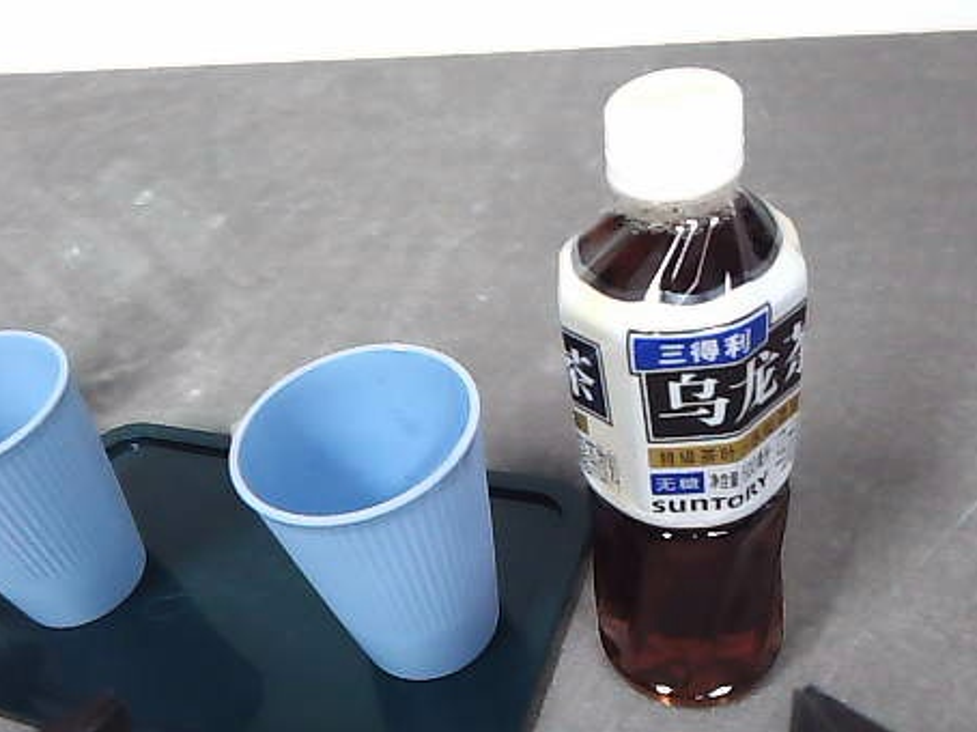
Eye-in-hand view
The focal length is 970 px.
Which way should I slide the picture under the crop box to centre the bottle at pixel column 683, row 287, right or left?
left

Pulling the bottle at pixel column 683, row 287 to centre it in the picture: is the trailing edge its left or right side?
right

